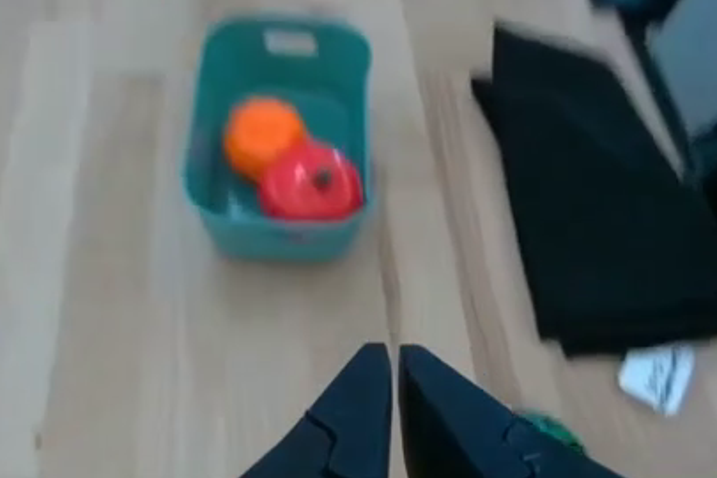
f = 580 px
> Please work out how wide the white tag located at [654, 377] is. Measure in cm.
approx. 4.2 cm
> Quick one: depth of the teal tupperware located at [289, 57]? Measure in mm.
approx. 368 mm
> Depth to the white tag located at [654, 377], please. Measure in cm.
approx. 32.9 cm
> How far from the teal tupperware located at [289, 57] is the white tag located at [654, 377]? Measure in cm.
approx. 29.5 cm
